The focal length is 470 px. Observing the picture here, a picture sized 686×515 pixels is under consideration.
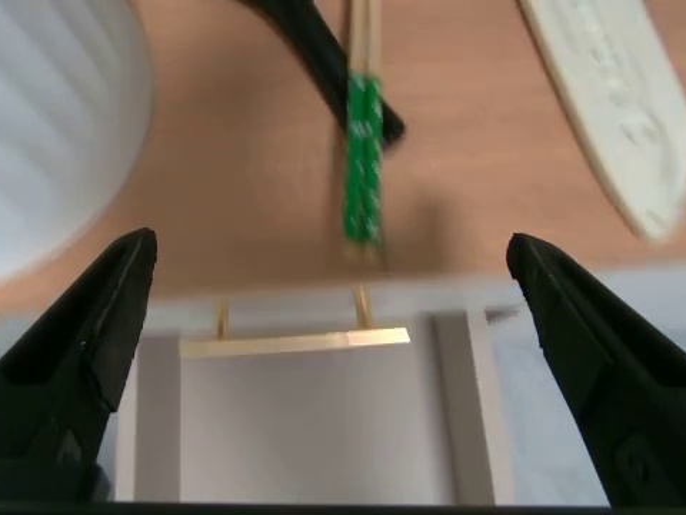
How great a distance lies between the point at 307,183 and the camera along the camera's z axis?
222 mm

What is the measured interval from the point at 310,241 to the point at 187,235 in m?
0.056

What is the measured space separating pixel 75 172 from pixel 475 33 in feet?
0.695

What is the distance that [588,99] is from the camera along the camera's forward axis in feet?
0.760

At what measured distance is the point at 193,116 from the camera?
22.7 cm

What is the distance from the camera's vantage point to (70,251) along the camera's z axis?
202 millimetres

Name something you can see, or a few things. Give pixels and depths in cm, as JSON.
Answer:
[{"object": "cream blade", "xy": [610, 115], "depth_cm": 23.0}]

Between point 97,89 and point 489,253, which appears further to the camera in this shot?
point 489,253

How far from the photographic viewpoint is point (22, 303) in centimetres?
20.0

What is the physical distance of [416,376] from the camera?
58.2 centimetres

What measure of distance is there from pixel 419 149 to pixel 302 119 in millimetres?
60

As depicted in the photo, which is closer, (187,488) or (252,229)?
(252,229)

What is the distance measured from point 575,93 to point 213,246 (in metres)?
0.186

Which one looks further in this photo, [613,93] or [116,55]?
[613,93]

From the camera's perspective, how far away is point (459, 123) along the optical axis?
0.776ft

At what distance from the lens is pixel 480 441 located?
46.1 centimetres

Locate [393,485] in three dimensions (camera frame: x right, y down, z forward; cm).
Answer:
(5.7, 26.4, 54.7)

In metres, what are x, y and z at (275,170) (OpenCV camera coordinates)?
(-0.033, -0.042, 0.223)
